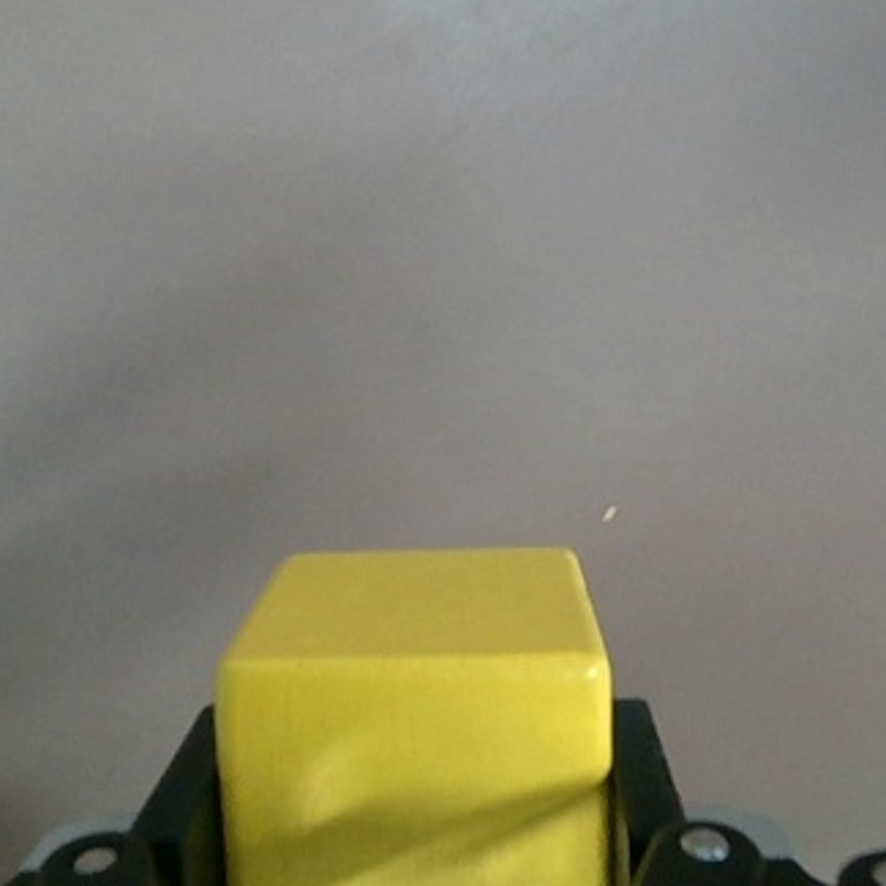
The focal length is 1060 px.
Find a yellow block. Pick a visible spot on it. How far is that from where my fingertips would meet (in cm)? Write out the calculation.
Where the fingertips would meet: at (425, 751), depth ≈ 16.4 cm
Yellow block: at (413, 701), depth ≈ 12.8 cm
Forward = object depth - fingertip depth = 12.8 - 16.4 = -3.6 cm
Right of the fingertips ≈ 0.1 cm
Down from the fingertips ≈ -1.9 cm
Straight-line distance = √(forward² + right² + down²) = √((-3.6)² + 0.1² + (-1.9)²) = 4.1 cm
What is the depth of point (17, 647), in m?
0.425
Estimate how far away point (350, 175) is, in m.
0.392
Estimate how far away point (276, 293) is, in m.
0.400
